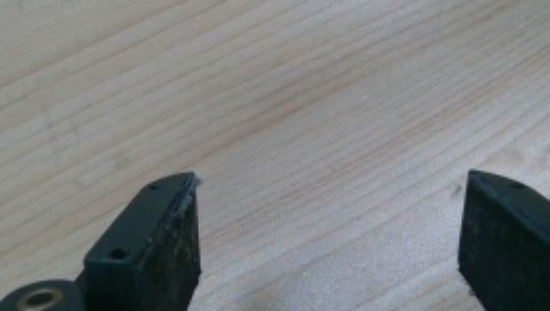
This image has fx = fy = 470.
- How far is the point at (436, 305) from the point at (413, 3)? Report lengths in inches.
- 4 in
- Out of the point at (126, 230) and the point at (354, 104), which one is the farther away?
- the point at (354, 104)
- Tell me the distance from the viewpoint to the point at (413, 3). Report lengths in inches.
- 7 in
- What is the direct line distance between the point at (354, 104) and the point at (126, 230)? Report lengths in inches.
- 4 in
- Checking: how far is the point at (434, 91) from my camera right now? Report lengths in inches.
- 6 in
